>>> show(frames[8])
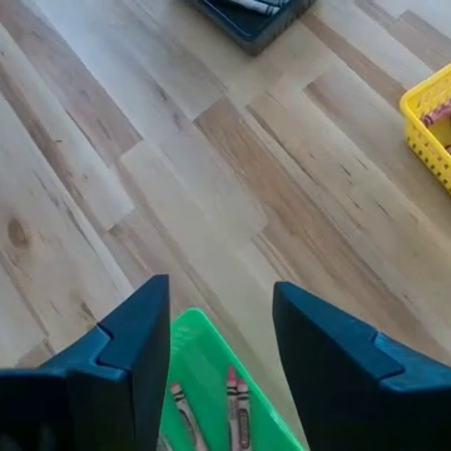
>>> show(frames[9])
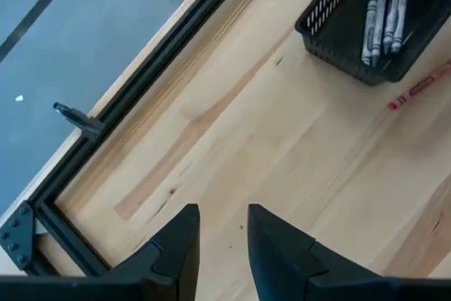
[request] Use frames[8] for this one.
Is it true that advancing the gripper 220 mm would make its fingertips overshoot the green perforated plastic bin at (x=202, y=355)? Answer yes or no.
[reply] yes
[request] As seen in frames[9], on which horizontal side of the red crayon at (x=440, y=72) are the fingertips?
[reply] left
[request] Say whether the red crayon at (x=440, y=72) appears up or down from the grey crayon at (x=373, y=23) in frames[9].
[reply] down
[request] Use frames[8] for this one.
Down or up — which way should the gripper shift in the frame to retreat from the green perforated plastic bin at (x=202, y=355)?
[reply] up
